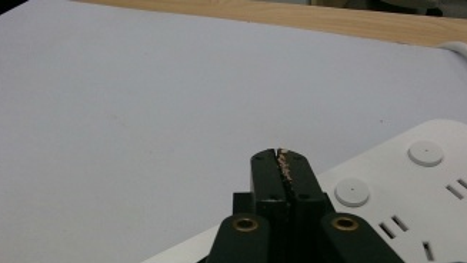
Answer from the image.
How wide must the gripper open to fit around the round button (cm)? 1.5 centimetres
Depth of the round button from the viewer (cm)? 14.2 centimetres
